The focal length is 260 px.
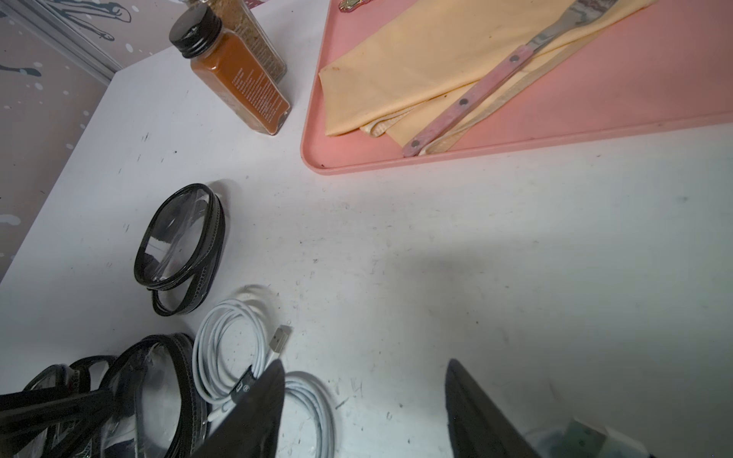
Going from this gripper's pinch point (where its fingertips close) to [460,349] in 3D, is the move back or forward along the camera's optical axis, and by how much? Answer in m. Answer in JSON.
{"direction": "forward", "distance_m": 0.059}

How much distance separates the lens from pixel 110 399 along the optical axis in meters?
0.166

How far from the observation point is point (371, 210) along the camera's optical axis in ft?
0.688

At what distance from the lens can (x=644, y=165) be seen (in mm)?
154

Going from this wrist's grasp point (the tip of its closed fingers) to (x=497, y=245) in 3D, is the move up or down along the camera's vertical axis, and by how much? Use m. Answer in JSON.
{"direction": "up", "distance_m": 0.039}

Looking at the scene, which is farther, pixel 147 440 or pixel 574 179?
pixel 147 440

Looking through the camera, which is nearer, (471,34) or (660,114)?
(660,114)

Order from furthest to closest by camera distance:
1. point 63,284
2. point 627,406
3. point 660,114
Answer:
point 63,284 > point 660,114 > point 627,406

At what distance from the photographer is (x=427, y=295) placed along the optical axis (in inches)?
6.76

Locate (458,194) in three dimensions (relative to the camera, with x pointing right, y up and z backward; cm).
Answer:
(6.9, 2.2, -18.9)

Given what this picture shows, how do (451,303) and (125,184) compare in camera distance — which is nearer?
(451,303)

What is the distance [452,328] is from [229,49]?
270mm

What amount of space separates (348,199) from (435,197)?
0.238 ft

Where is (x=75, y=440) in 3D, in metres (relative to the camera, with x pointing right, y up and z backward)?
(-0.165, -0.114, -0.147)

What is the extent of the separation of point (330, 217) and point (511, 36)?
201mm

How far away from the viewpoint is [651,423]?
118 mm

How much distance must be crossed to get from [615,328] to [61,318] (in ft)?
1.747

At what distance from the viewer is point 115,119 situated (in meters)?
0.469

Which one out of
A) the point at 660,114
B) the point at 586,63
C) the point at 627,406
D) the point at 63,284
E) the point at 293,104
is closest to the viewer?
the point at 627,406

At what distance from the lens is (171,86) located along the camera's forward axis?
43.3 centimetres

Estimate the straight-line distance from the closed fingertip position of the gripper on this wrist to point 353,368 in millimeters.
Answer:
87

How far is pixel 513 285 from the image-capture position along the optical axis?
0.513ft

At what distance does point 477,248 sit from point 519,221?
3.1 cm

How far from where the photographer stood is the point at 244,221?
258mm

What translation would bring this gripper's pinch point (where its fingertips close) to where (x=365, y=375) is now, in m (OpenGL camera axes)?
(0.000, -0.040, -0.073)

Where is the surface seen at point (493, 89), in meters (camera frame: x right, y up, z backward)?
(0.097, 0.096, -0.192)

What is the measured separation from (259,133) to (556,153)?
0.288 meters
